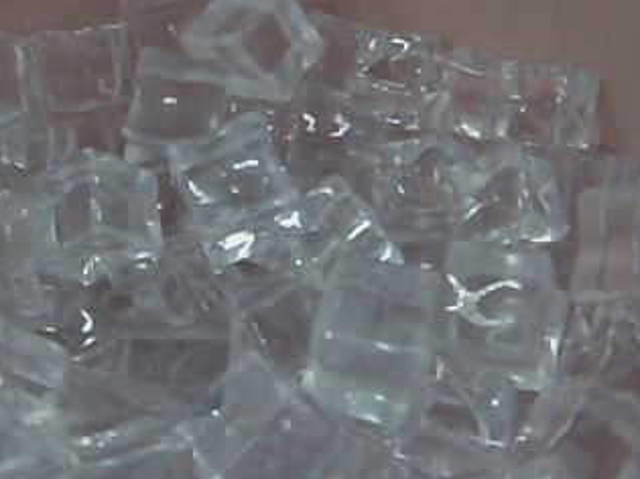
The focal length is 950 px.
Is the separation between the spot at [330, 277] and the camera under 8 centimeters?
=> no
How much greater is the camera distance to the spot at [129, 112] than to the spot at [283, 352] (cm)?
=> The gap is 4 centimeters.
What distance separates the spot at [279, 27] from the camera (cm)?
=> Close to 23 centimeters.
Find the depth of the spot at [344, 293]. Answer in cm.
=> 19 centimeters, roughly.
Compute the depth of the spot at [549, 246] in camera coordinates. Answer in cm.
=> Looks like 21 centimeters.
